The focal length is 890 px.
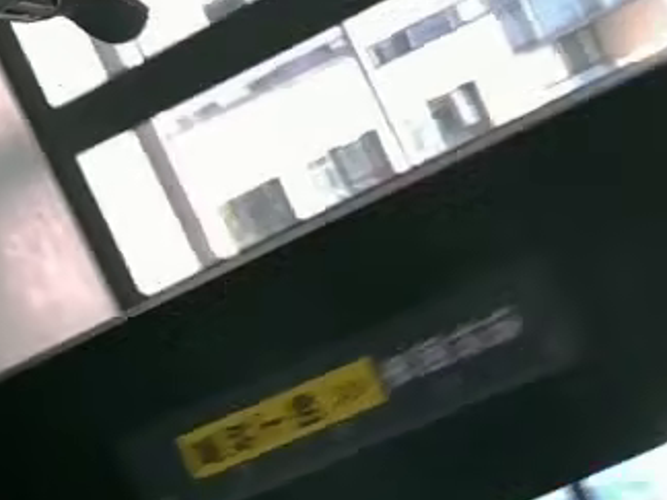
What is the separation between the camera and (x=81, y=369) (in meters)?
0.35

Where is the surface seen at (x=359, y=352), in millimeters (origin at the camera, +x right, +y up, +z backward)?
(8, -39, -341)

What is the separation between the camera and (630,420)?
0.34 meters

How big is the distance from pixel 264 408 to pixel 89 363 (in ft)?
0.24

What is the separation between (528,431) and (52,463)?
18.7cm

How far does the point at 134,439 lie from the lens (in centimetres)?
35.2

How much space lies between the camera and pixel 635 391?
337 mm

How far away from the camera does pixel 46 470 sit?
357mm

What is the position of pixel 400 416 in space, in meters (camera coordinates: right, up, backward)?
(0.024, -0.063, -0.344)

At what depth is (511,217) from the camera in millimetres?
334

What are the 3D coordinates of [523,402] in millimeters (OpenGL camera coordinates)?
(69, -56, -340)

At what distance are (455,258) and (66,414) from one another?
6.55 inches

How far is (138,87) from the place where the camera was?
6.677ft

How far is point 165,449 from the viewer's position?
0.35m

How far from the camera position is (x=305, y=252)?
33.8 centimetres

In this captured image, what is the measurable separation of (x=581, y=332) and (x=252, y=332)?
0.399ft
